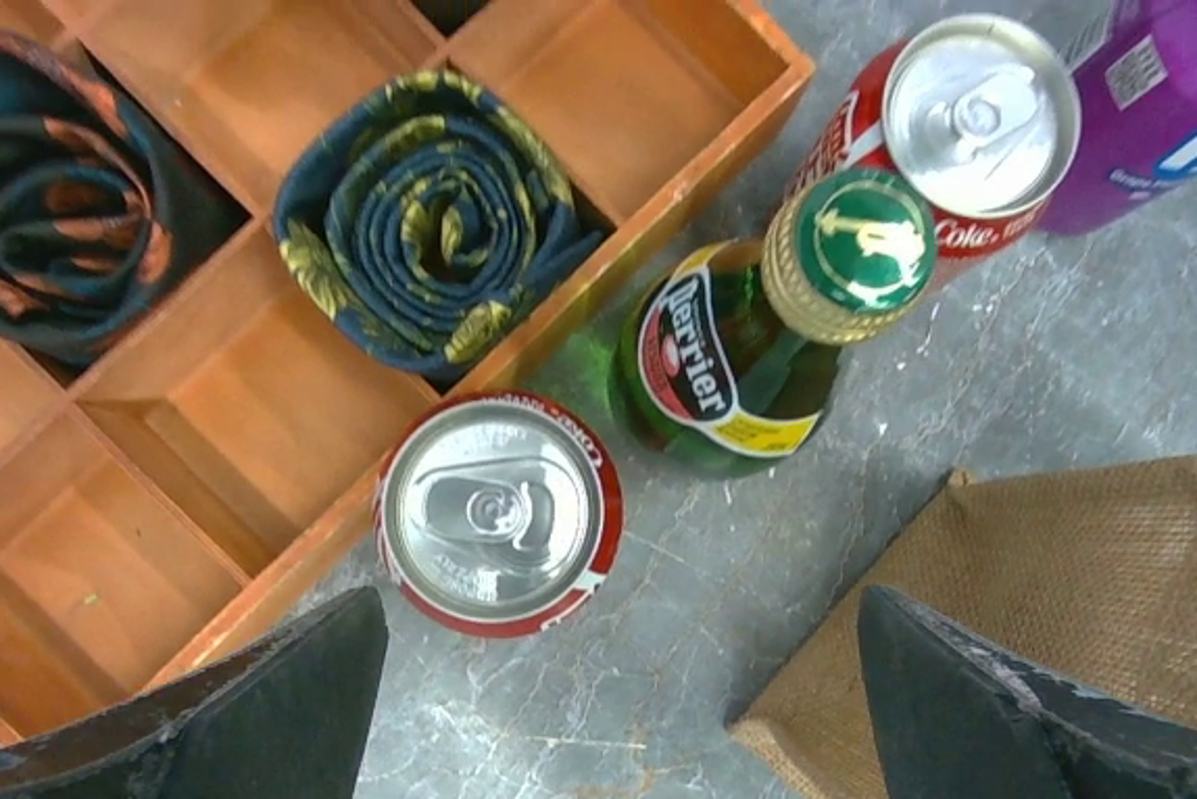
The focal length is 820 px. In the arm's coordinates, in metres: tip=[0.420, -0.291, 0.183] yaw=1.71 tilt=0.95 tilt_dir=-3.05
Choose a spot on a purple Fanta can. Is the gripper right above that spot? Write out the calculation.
Purple Fanta can: at (1181, 78)
Going straight down, the gripper lands at: (604, 590)
Gap right in the picture ≈ 0.167 m
Gap up in the picture ≈ 0.143 m
Picture right, in the arm's axes = (cos(yaw), sin(yaw)) = (cos(1.71), sin(1.71)) = (-0.139, 0.990)
Picture up, in the arm's axes = (-sin(yaw), cos(yaw)) = (-0.990, -0.139)
Move = gap right · picture right + gap up · picture up = 0.167 · (-0.139, 0.990) + 0.143 · (-0.990, -0.139) = (-0.165, 0.145) m
New position = tip + move = (0.420, -0.291) + (-0.165, 0.145) = (0.255, -0.146) m
Distance to move = √((-0.165)² + 0.145²) = 0.220 m
Lined up (within 0.02 m)? 0.220 ≥ 0.02, so no
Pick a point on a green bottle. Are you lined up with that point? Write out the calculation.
Green bottle: at (726, 366)
Going straight down, the gripper lands at: (604, 590)
Gap right in the picture ≈ 0.026 m
Gap up in the picture ≈ 0.050 m
Picture right, in the arm's axes = (cos(yaw), sin(yaw)) = (cos(1.71), sin(1.71)) = (-0.139, 0.990)
Picture up, in the arm's axes = (-sin(yaw), cos(yaw)) = (-0.990, -0.139)
Move = gap right · picture right + gap up · picture up = 0.026 · (-0.139, 0.990) + 0.050 · (-0.990, -0.139) = (-0.053, 0.019) m
New position = tip + move = (0.420, -0.291) + (-0.053, 0.019) = (0.367, -0.272) m
Distance to move = √((-0.053)² + 0.019²) = 0.056 m
Lined up (within 0.02 m)? 0.056 ≥ 0.02, so no
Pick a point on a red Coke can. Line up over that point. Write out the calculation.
Red Coke can: at (966, 109)
Going straight down, the gripper lands at: (604, 590)
Gap right in the picture ≈ 0.096 m
Gap up in the picture ≈ 0.124 m
Picture right, in the arm's axes = (cos(yaw), sin(yaw)) = (cos(1.71), sin(1.71)) = (-0.139, 0.990)
Picture up, in the arm's axes = (-sin(yaw), cos(yaw)) = (-0.990, -0.139)
Move = gap right · picture right + gap up · picture up = 0.096 · (-0.139, 0.990) + 0.124 · (-0.990, -0.139) = (-0.136, 0.078) m
New position = tip + move = (0.420, -0.291) + (-0.136, 0.078) = (0.284, -0.213) m
Distance to move = √((-0.136)² + 0.078²) = 0.157 m
Lined up already (within 0.02 m)? 0.157 ≥ 0.02, so no
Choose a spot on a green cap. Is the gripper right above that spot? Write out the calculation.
Green cap: at (851, 249)
Going straight down, the gripper lands at: (604, 590)
Gap right in the picture ≈ 0.038 m
Gap up in the picture ≈ 0.058 m
Picture right, in the arm's axes = (cos(yaw), sin(yaw)) = (cos(1.71), sin(1.71)) = (-0.139, 0.990)
Picture up, in the arm's axes = (-sin(yaw), cos(yaw)) = (-0.990, -0.139)
Move = gap right · picture right + gap up · picture up = 0.038 · (-0.139, 0.990) + 0.058 · (-0.990, -0.139) = (-0.063, 0.030) m
New position = tip + move = (0.420, -0.291) + (-0.063, 0.030) = (0.357, -0.261) m
Distance to move = √((-0.063)² + 0.030²) = 0.070 m
Lined up (within 0.02 m)? 0.070 ≥ 0.02, so no
